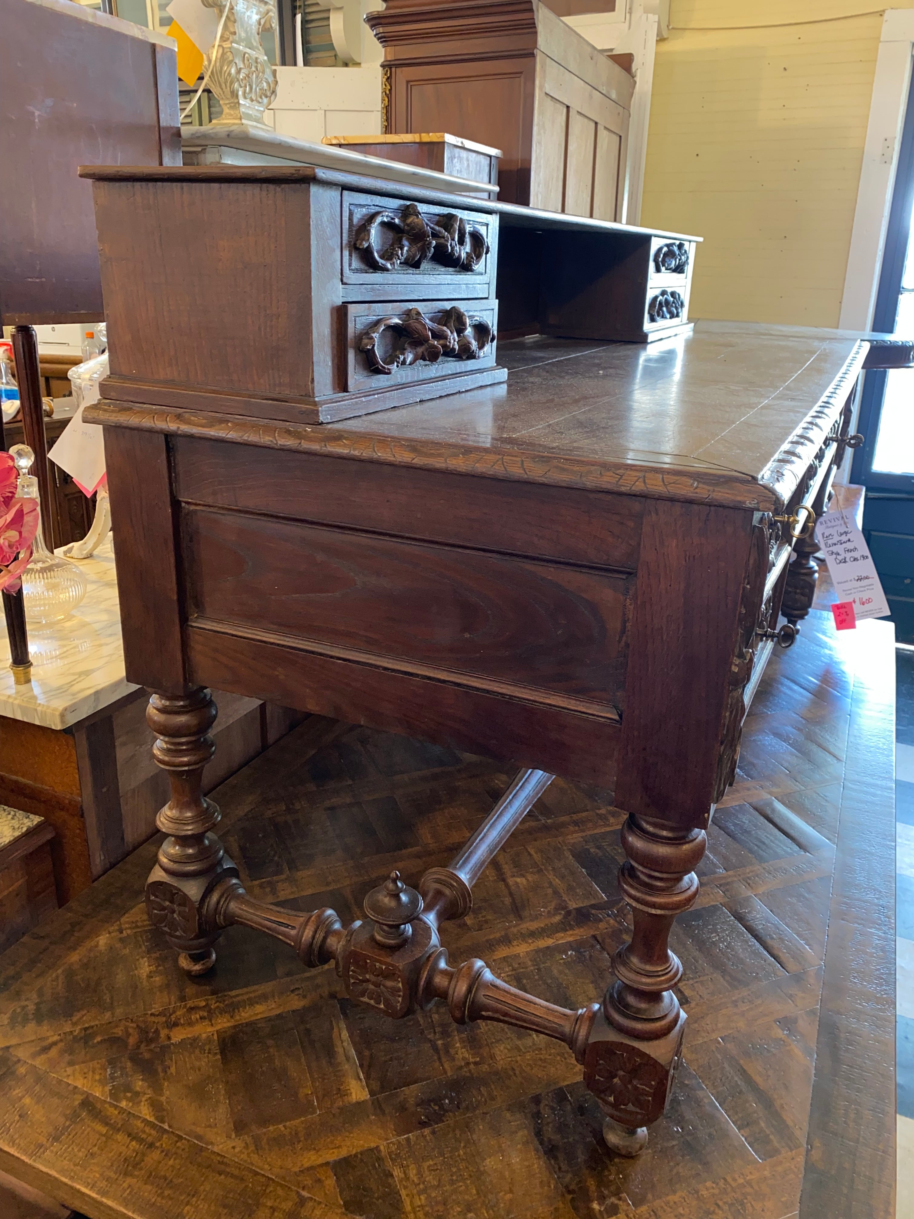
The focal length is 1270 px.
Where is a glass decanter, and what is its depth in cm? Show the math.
Position in the image: (44, 567)
Endpoints: (22, 445), (56, 621)
Span in the image = √((56 - 22)² + (621 - 445)²) = 179 px
Real span ≈ 24.9 cm
Distance = focal length · real span / span in the image = 1270 · 24.9 / 179 = 176.7 cm
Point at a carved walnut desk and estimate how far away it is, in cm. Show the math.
Position in the image: (460, 595)
Endpoints: (138, 171), (679, 1048)
Span in the image = √((679 - 138)² + (1048 - 171)²) = 1030 px
Real span ≈ 93.1 cm
Distance = focal length · real span / span in the image = 1270 · 93.1 / 1030 = 114.8 cm
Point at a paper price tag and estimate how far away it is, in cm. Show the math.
Position in the image: (851, 566)
Endpoints: (828, 512), (873, 617)
Span in the image = √((873 - 828)² + (617 - 512)²) = 114 px
Real span ≈ 20.0 cm
Distance = focal length · real span / span in the image = 1270 · 20.0 / 114 = 222.8 cm
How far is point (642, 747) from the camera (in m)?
1.07
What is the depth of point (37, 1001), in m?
1.34
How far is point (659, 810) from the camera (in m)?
1.08
